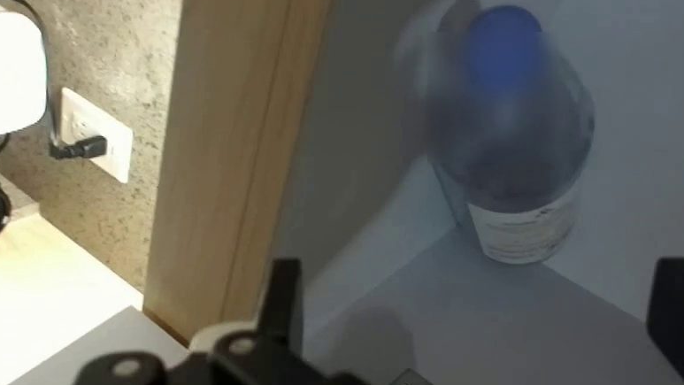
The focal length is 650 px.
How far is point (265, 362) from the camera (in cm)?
11.1
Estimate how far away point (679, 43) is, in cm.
41.0
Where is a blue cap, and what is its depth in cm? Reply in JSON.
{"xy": [503, 50], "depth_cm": 25.0}
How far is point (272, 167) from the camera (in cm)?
25.5
